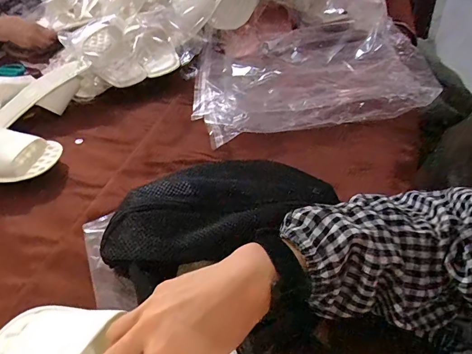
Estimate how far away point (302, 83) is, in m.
0.633
